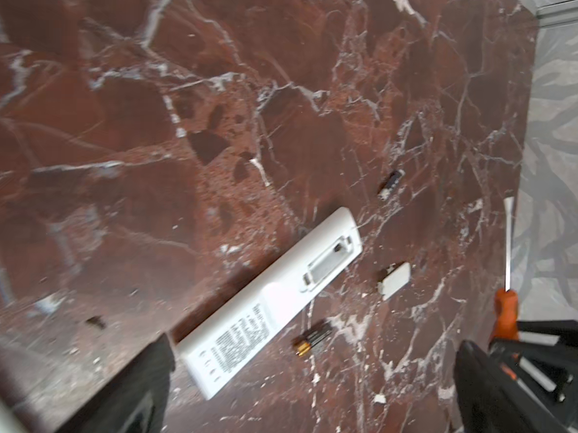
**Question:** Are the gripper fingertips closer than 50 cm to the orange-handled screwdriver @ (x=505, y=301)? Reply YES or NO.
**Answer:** YES

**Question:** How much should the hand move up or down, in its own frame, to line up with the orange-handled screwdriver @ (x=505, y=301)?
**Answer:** down 17.9 cm

